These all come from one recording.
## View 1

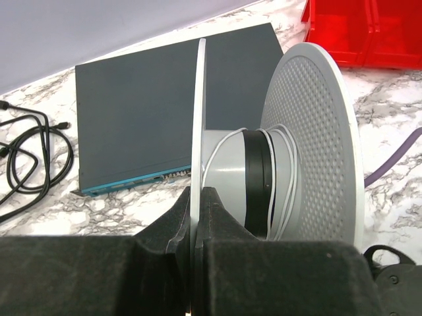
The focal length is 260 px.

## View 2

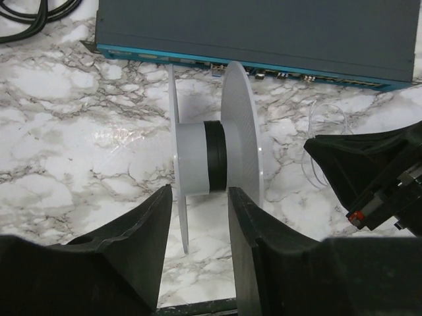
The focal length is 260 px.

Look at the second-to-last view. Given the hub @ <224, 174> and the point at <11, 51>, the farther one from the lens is the point at <11, 51>.
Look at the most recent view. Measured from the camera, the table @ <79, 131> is 0.369m away.
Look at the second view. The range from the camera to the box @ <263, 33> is 0.346m.
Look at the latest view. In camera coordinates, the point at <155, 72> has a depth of 0.376m.
